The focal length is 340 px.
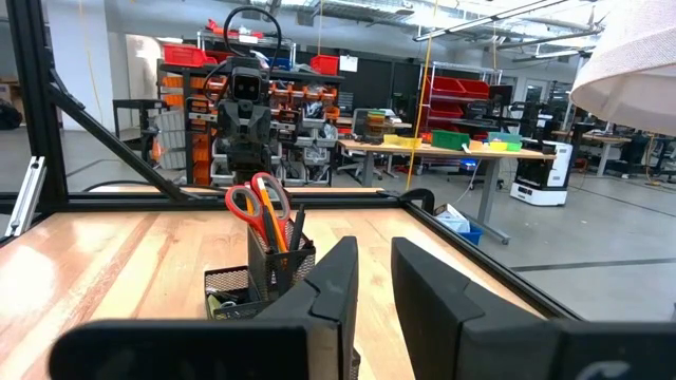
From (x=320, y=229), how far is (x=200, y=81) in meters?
2.143

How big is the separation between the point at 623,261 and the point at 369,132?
87.15 inches

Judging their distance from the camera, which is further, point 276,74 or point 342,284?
point 276,74

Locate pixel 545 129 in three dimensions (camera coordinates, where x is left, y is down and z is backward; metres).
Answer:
(-2.536, -0.759, -4.184)

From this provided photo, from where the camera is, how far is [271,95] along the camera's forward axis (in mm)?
2143

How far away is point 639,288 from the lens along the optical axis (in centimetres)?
222.5

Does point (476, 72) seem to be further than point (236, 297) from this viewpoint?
Yes

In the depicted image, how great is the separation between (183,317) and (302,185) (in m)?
1.898

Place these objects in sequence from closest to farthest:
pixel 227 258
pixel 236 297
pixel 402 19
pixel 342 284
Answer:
pixel 342 284 → pixel 236 297 → pixel 227 258 → pixel 402 19

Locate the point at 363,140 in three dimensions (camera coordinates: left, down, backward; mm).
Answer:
(-182, -375, -2568)

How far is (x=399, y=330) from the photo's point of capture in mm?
388

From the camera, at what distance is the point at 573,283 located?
223.9 cm

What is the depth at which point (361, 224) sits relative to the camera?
70.6 cm

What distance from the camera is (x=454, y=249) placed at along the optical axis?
61.6 centimetres

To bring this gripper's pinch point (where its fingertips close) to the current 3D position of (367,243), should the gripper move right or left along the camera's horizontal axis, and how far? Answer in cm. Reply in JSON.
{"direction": "right", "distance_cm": 3.9}

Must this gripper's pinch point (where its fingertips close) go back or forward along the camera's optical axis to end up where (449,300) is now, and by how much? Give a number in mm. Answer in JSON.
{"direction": "back", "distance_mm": 44}

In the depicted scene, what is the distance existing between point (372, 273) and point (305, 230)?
18.9 centimetres

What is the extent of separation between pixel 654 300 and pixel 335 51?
4228mm

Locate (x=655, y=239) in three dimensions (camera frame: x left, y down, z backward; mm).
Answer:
(-2951, 450, -3167)

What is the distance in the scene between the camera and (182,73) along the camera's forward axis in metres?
2.342

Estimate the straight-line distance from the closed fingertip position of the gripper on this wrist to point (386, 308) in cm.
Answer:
34.9

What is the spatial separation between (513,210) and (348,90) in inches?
93.49

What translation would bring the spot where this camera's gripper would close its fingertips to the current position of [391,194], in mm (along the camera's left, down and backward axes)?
(-119, -9, -748)

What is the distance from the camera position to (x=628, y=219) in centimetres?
369.4

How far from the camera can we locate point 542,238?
2.995m

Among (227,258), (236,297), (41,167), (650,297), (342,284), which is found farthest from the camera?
(650,297)

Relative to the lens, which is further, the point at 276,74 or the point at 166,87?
the point at 166,87
